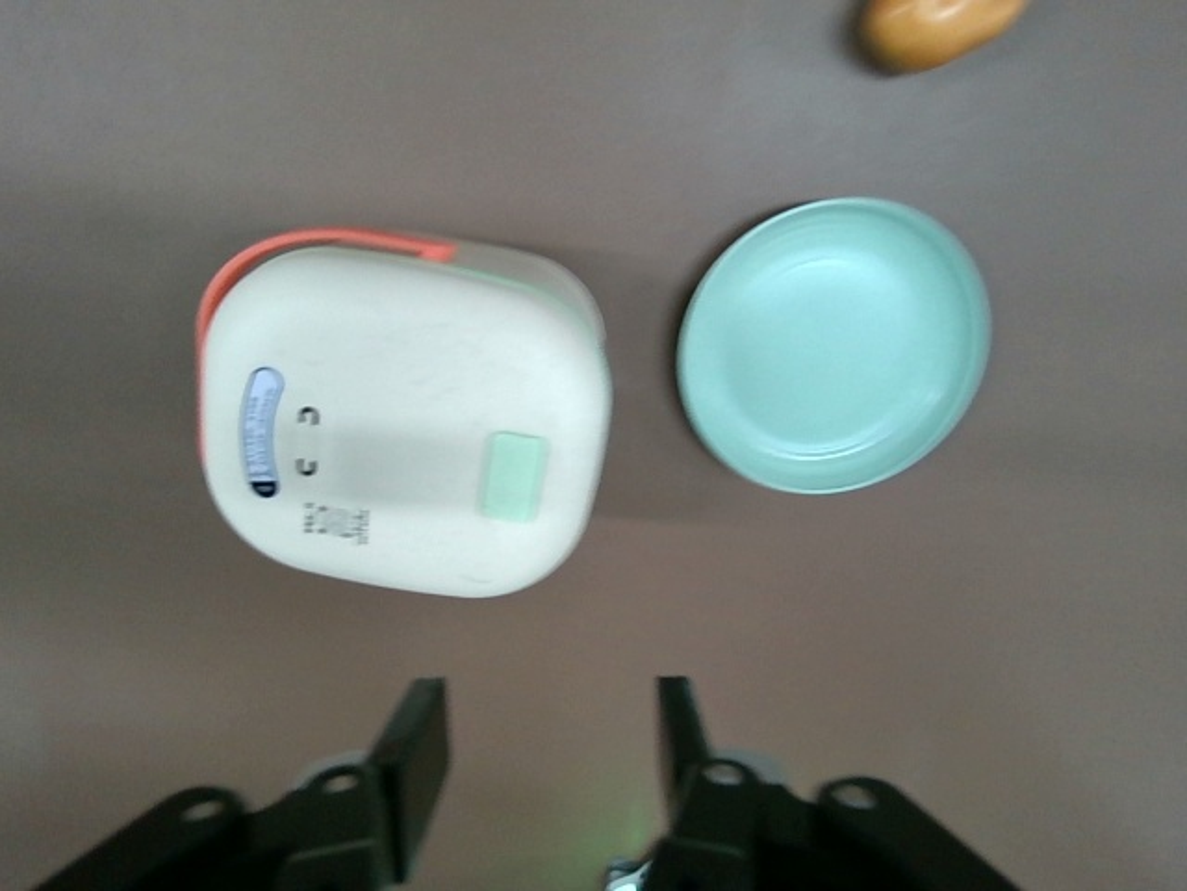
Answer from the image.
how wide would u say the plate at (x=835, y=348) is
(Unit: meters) 0.205 m.
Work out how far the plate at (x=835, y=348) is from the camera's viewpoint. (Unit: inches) 19.2 in.
